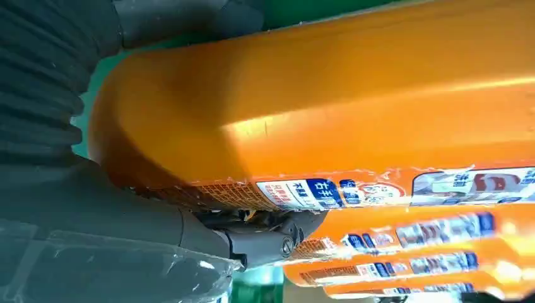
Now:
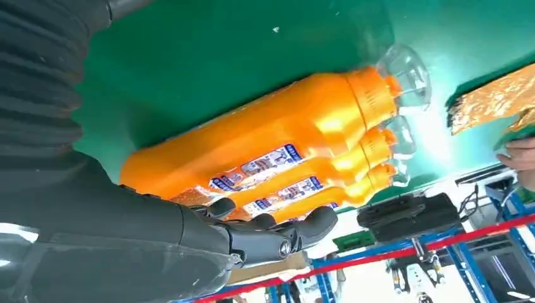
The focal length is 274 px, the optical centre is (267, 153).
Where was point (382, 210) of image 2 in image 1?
out of view
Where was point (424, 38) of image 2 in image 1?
out of view
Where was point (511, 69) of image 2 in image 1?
out of view
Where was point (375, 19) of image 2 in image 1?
out of view
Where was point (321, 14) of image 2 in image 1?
out of view
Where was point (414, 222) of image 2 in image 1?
out of view
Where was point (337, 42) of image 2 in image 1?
out of view
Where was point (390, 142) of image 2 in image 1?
out of view
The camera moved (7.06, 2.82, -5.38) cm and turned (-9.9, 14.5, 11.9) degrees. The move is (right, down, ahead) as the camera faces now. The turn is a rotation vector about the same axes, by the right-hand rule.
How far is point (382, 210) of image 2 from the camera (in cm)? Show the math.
Match in image 1: out of view, so can't triangulate
Depth ≈ 76.0 cm
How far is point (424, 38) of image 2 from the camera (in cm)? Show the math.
Match in image 1: out of view, so can't triangulate
Depth ≈ 23.4 cm
